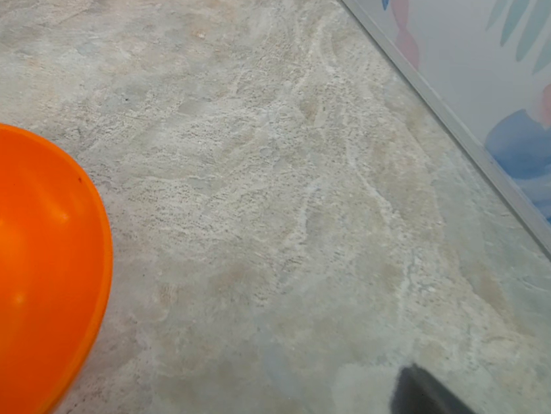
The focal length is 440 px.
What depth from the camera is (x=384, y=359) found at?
0.21 meters

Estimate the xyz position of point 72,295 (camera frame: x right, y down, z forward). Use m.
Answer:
(-0.065, 0.026, 0.137)

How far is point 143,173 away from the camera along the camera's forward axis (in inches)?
8.89

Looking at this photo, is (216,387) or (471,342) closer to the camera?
(216,387)

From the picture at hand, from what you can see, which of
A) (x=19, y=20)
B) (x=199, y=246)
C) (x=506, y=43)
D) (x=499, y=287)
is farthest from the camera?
(x=506, y=43)

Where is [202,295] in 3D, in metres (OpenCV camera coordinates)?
(-0.034, 0.035, 0.199)

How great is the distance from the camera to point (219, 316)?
7.71 inches

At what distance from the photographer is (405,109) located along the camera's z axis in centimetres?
31.2

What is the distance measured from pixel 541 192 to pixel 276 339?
233mm

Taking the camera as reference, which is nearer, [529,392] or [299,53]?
[529,392]

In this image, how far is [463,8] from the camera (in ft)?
1.16

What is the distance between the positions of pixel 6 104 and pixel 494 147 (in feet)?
1.11

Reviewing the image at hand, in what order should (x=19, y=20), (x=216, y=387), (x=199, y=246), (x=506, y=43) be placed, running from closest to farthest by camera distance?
(x=216, y=387) < (x=199, y=246) < (x=19, y=20) < (x=506, y=43)

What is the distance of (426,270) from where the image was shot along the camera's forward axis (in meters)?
0.24

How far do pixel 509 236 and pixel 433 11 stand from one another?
0.651ft

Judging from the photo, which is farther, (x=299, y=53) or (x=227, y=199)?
(x=299, y=53)

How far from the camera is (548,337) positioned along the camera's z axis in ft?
0.78

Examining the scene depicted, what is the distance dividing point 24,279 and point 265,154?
144 mm

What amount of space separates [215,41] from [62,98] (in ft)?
0.39

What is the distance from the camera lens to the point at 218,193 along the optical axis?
9.12 inches

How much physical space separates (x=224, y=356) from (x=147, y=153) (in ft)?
0.35

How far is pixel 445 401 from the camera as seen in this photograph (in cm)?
9.2

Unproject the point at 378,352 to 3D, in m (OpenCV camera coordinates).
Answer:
(0.040, 0.055, 0.208)
